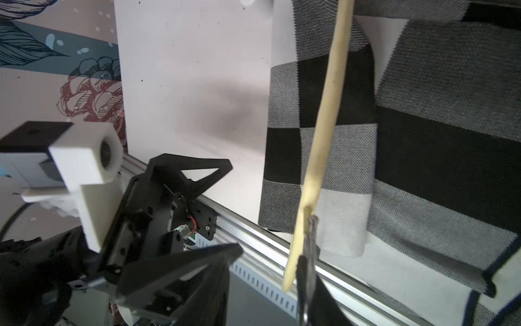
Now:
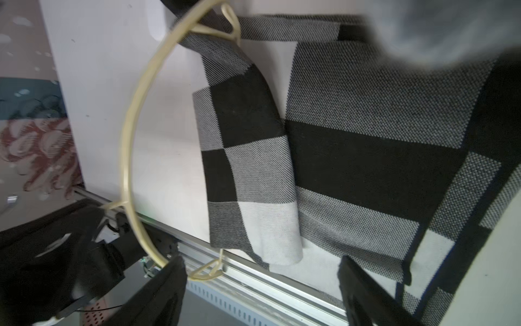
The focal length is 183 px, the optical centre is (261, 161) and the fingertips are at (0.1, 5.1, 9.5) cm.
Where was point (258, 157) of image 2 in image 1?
[337, 142]
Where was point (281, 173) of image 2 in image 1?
[363, 162]
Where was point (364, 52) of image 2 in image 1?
[497, 36]
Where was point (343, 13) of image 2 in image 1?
out of view
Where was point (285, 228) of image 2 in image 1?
[355, 219]
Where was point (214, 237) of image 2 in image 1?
[266, 216]
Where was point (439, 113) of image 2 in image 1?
out of view
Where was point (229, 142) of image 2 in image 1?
[308, 122]
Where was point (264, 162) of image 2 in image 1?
[343, 148]
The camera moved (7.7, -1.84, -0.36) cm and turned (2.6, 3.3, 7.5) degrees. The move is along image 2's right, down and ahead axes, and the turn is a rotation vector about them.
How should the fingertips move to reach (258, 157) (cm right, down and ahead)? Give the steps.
Match in image 1: (337, 142)
Lens distortion: small
With the camera's turn undone = (337, 142) rotated by (-2.6, -3.3, -7.5) degrees = (322, 142)
Parallax in x = 322 - 258 = 64 px
Pixels from centre = 322 - 261 = 61 px
Depth = (focal length · move right - pixels from centre · move ahead) / parallax = (183 · 7.7 - 61 · (-0.36)) / 64 = (1409.1 - (-21.96)) / 64 = 1431.06 / 64 = 22.4 cm
Right of the camera = (x - centre x) · depth / focal length = (258 - 261) · 22.4 / 183 = -0.4 cm
Down from the camera = (y - centre y) · depth / focal length = (157 - 161) · 22.4 / 183 = -0.5 cm
From the fingertips = (right, down, depth) - fingertips = (-0.4, -0.5, 22.4) - (0.1, 5.1, 9.5) = (-0.5, -5.6, 12.9) cm
Between the fingers? no
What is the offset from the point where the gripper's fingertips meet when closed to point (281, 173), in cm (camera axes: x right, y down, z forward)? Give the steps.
Match in image 1: (363, 162)
Lens distortion: small
With the camera's turn undone = (363, 162) rotated by (-2.6, -3.3, -7.5) degrees = (349, 158)
Parallax in x = 349 - 281 = 68 px
Pixels from centre = 349 - 261 = 88 px
Depth = (focal length · move right - pixels from centre · move ahead) / parallax = (183 · 7.7 - 88 · (-0.36)) / 68 = (1409.1 - (-31.68)) / 68 = 1440.78 / 68 = 21.2 cm
Right of the camera = (x - centre x) · depth / focal length = (281 - 261) · 21.2 / 183 = 2.3 cm
Down from the camera = (y - centre y) · depth / focal length = (173 - 161) · 21.2 / 183 = 1.4 cm
From the fingertips = (right, down, depth) - fingertips = (2.3, 1.4, 21.2) - (0.1, 5.1, 9.5) = (2.2, -3.7, 11.7) cm
Between the fingers? no
